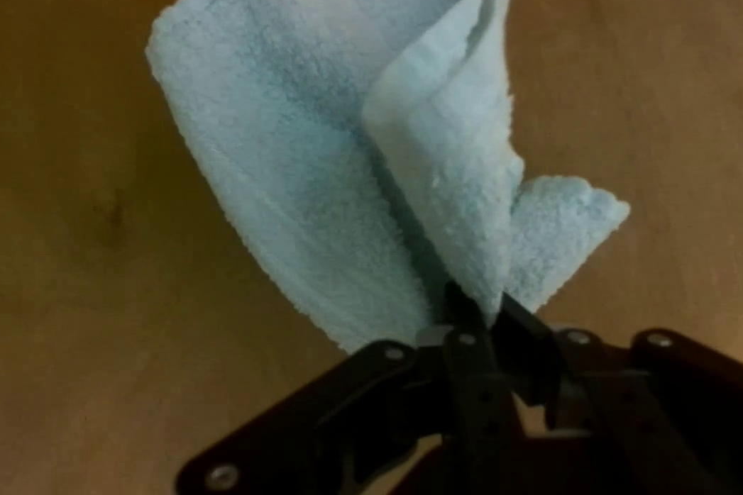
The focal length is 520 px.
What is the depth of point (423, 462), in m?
0.09
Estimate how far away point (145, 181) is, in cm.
24.0
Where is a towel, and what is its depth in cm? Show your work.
Location: (333, 82)
Edge pixels: (230, 220), (506, 72)
Size in pixels = sqrt((506 - 230)**2 + (220 - 72)**2) = 313 px
Physical size ~ 9.9 cm
Distance from the camera = focal length * physical size / size in pixels = 520 * 9.9 / 313 = 16.4 cm
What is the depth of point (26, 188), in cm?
25.6
